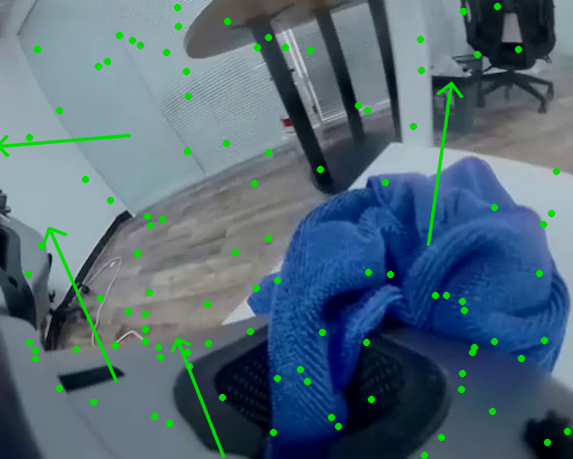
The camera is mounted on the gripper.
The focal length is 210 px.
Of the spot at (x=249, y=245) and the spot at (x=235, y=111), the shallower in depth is the spot at (x=249, y=245).
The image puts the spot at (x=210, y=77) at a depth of 4.0 feet.
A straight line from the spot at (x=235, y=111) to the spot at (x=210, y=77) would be 1.0 feet long.
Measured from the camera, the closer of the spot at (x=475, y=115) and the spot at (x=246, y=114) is the spot at (x=475, y=115).
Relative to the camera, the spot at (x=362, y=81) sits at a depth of 3.9 feet.
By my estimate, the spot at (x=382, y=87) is 3.9 feet from the camera.
